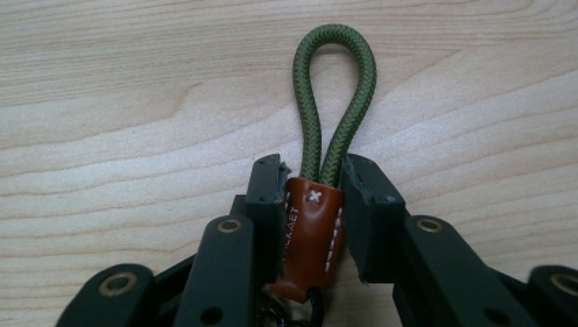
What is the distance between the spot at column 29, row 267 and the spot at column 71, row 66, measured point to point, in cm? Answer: 8.5
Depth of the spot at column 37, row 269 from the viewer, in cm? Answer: 11.3
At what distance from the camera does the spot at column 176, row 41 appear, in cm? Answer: 12.9
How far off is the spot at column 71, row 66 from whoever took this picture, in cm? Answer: 13.0
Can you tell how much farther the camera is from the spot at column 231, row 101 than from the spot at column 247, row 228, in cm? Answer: 5.3
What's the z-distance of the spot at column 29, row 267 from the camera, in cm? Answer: 11.4
